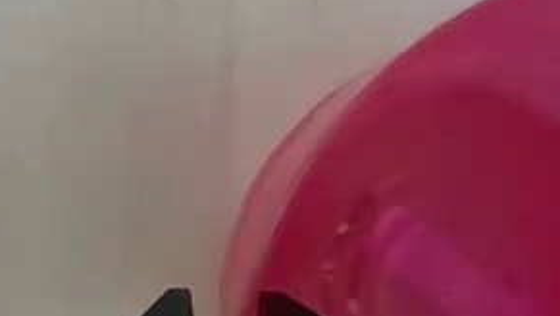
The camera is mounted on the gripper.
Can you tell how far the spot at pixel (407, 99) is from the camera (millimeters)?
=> 137
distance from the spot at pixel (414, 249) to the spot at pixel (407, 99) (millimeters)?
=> 32
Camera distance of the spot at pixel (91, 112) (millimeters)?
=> 126
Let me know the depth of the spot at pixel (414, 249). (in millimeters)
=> 141
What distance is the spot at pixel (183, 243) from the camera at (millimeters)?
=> 136
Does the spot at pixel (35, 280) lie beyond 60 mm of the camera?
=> Yes
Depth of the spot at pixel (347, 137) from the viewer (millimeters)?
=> 136
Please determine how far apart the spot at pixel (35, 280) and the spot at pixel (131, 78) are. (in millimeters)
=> 48
